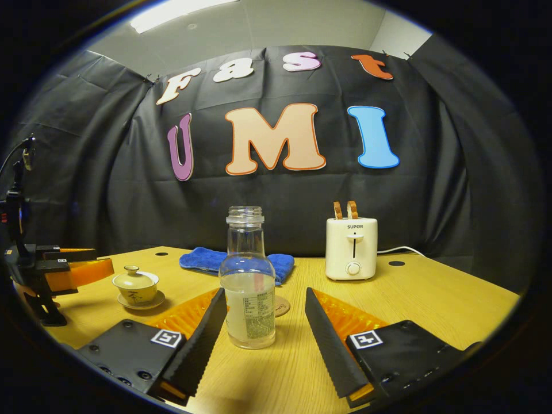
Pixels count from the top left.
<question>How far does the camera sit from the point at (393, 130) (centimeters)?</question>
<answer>53.5 cm</answer>
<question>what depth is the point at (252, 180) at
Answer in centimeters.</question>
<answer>67.0 cm</answer>
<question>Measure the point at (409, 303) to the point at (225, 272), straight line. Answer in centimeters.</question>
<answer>31.3 cm</answer>
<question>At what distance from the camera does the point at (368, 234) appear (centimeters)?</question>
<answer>36.2 cm</answer>
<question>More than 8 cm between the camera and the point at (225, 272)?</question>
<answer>yep</answer>
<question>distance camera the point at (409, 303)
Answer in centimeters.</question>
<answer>21.4 cm</answer>
